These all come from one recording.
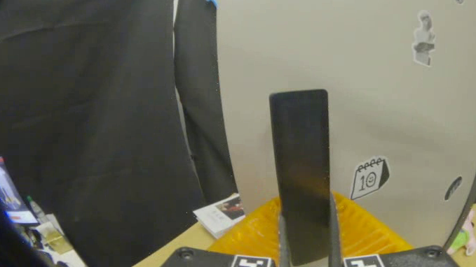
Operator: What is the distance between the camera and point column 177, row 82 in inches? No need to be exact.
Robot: roughly 37 inches
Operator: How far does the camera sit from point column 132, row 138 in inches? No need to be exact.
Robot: roughly 34 inches
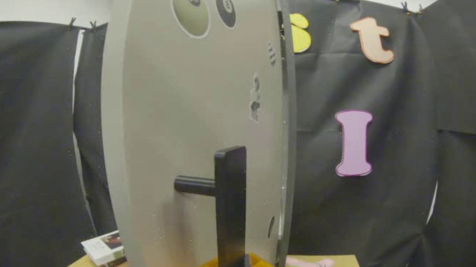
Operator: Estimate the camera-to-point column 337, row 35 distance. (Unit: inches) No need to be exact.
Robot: roughly 20 inches
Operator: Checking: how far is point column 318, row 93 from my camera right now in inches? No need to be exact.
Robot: roughly 21 inches
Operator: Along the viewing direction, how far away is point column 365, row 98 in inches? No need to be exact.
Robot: roughly 20 inches
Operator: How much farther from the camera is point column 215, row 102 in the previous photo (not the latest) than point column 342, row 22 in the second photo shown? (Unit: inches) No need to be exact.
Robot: 15 inches
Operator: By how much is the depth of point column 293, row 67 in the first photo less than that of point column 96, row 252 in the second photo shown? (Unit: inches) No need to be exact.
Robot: 6 inches
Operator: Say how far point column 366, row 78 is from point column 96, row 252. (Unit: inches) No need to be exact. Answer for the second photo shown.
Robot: roughly 27 inches
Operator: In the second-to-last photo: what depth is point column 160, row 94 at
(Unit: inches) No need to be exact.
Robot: roughly 36 inches
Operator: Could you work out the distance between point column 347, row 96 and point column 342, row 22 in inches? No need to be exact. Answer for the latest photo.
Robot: roughly 9 inches
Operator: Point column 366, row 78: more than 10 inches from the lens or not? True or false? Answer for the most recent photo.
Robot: true
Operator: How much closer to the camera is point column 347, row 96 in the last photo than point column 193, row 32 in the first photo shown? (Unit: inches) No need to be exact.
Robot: 13 inches
